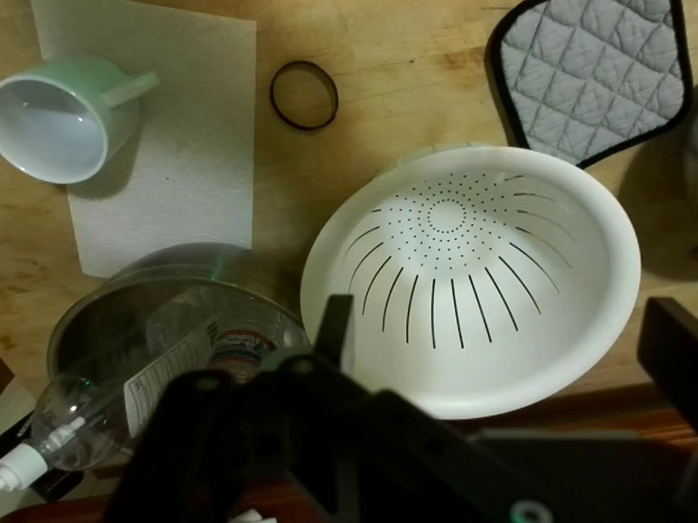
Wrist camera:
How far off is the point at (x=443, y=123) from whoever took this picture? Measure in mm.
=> about 496 millimetres
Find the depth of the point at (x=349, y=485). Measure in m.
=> about 0.099 metres
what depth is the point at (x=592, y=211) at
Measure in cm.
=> about 40.8 centimetres
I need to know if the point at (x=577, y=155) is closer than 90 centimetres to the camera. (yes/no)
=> yes
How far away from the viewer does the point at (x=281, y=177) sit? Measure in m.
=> about 0.535 metres
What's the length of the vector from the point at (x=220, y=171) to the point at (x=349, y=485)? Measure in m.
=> about 0.470 metres
